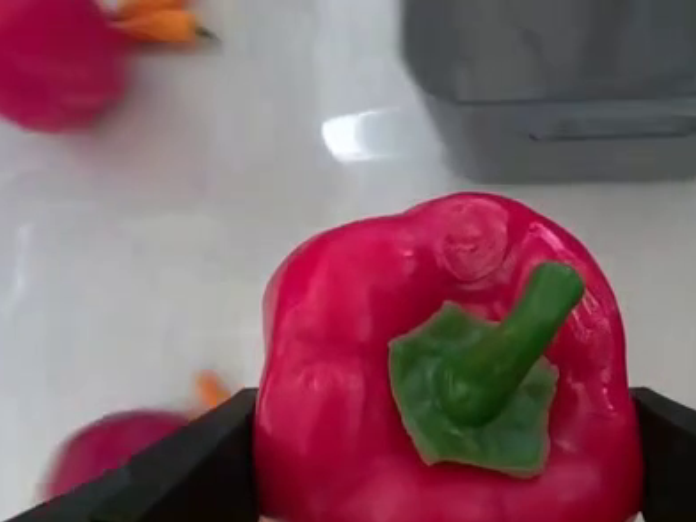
Query: What up/down adjustment of the end effector, in its own frame, centers it on the red bell pepper located at [451, 400]? Answer in mm. No need to be exact.
Result: up by 17 mm
